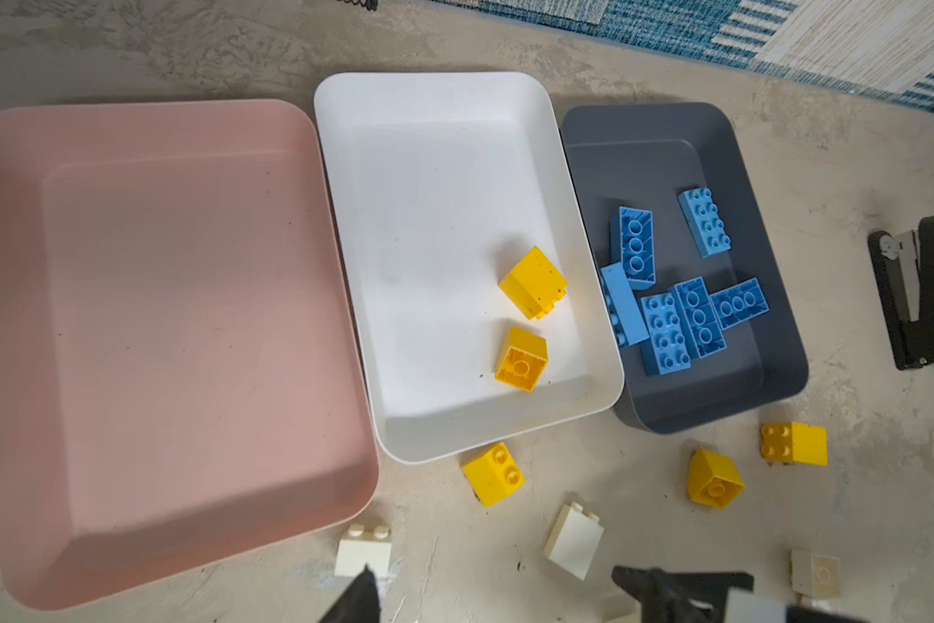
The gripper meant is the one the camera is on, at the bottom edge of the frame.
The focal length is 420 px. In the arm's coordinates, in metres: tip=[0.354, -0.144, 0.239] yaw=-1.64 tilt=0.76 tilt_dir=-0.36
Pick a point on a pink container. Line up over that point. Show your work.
Pink container: at (163, 344)
Spot straight below the gripper: (423, 503)
Error right in the image ≈ -0.174 m
Error up in the image ≈ 0.099 m
Image right, in the arm's axes = (cos(yaw), sin(yaw)) = (cos(-1.64), sin(-1.64)) = (-0.069, -0.998)
Image up, in the arm's axes = (-sin(yaw), cos(yaw)) = (0.998, -0.069)
Move = error right × image right + error up × image up = -0.174 × (-0.069, -0.998) + 0.099 × (0.998, -0.069) = (0.111, 0.167) m
Target = tip + move = (0.354, -0.144) + (0.111, 0.167) = (0.465, 0.023) m
Length of the move = √(0.111² + 0.167²) = 0.201 m
Already lined up (within 0.02 m)? 0.201 ≥ 0.02, so no
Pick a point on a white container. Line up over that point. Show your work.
White container: at (441, 182)
Spot straight below the gripper: (423, 503)
Error right in the image ≈ 0.002 m
Error up in the image ≈ 0.241 m
Image right, in the arm's axes = (cos(yaw), sin(yaw)) = (cos(-1.64), sin(-1.64)) = (-0.069, -0.998)
Image up, in the arm's axes = (-sin(yaw), cos(yaw)) = (0.998, -0.069)
Move = error right × image right + error up × image up = 0.002 × (-0.069, -0.998) + 0.241 × (0.998, -0.069) = (0.240, -0.019) m
Target = tip + move = (0.354, -0.144) + (0.240, -0.019) = (0.594, -0.163) m
Length of the move = √(0.240² + (-0.019)²) = 0.241 m
Already lined up (within 0.02 m)? 0.241 ≥ 0.02, so no
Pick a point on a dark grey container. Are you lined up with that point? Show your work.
Dark grey container: at (743, 176)
Spot straight below the gripper: (423, 503)
Error right in the image ≈ 0.285 m
Error up in the image ≈ 0.273 m
Image right, in the arm's axes = (cos(yaw), sin(yaw)) = (cos(-1.64), sin(-1.64)) = (-0.069, -0.998)
Image up, in the arm's axes = (-sin(yaw), cos(yaw)) = (0.998, -0.069)
Move = error right × image right + error up × image up = 0.285 × (-0.069, -0.998) + 0.273 × (0.998, -0.069) = (0.253, -0.303) m
Target = tip + move = (0.354, -0.144) + (0.253, -0.303) = (0.607, -0.447) m
Length of the move = √(0.253² + (-0.303)²) = 0.395 m
Lined up (within 0.02 m)? 0.395 ≥ 0.02, so no
